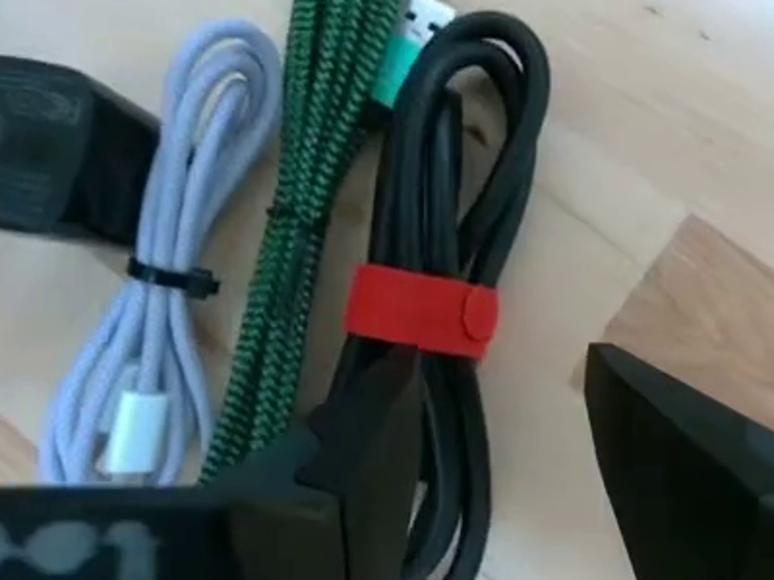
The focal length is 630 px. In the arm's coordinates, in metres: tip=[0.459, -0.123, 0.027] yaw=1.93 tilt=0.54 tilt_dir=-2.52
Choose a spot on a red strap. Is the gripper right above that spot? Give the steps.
Red strap: pixel (418, 312)
Going straight down, the gripper lands at: (519, 372)
Error right in the picture ~ -0.017 m
Error up in the picture ~ 0.011 m
Picture right, in the arm's axes = (cos(yaw), sin(yaw)) = (cos(1.93), sin(1.93)) = (-0.352, 0.936)
Picture up, in the arm's axes = (-sin(yaw), cos(yaw)) = (-0.936, -0.352)
Move = error right * picture right + error up * picture up = -0.017 * (-0.352, 0.936) + 0.011 * (-0.936, -0.352) = (-0.004, -0.020) m
Target = tip + move = (0.459, -0.123) + (-0.004, -0.020) = (0.455, -0.143) m
Distance to move = sqrt((-0.004)**2 + (-0.020)**2) = 0.02040 m
Lined up (within 0.02 m)? 0.02040 >= 0.02, so no
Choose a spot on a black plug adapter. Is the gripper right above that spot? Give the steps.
Black plug adapter: pixel (14, 153)
Going straight down, the gripper lands at: (519, 372)
Error right in the picture ~ -0.089 m
Error up in the picture ~ 0.039 m
Picture right, in the arm's axes = (cos(yaw), sin(yaw)) = (cos(1.93), sin(1.93)) = (-0.352, 0.936)
Picture up, in the arm's axes = (-sin(yaw), cos(yaw)) = (-0.936, -0.352)
Move = error right * picture right + error up * picture up = -0.089 * (-0.352, 0.936) + 0.039 * (-0.936, -0.352) = (-0.005, -0.097) m
Target = tip + move = (0.459, -0.123) + (-0.005, -0.097) = (0.454, -0.220) m
Distance to move = sqrt((-0.005)**2 + (-0.097)**2) = 0.097 m
Lined up (within 0.02 m)? 0.097 >= 0.02, so no
